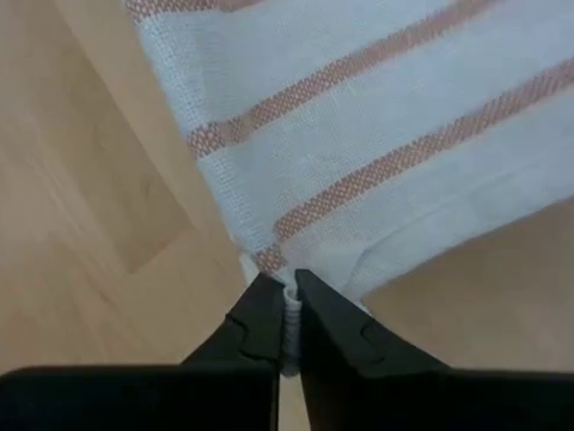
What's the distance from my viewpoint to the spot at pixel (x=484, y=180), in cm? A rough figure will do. I'd estimate 14cm.
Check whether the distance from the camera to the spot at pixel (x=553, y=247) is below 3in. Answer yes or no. no
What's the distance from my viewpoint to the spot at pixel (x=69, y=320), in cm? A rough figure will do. The camera is 21cm from the spot at pixel (x=69, y=320).
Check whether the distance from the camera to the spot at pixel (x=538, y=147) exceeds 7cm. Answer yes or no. yes
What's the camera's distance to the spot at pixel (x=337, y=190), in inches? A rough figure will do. The camera is 6in from the spot at pixel (x=337, y=190).
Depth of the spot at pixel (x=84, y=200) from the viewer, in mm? The depth is 199mm.
